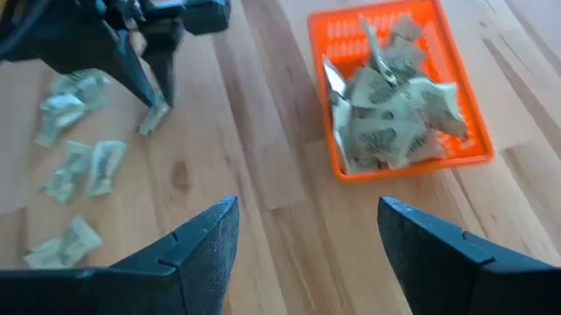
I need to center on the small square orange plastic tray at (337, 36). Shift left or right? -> right
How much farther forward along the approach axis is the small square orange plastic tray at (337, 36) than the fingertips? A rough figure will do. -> approximately 195 millimetres
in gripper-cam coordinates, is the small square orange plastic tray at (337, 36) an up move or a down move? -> up
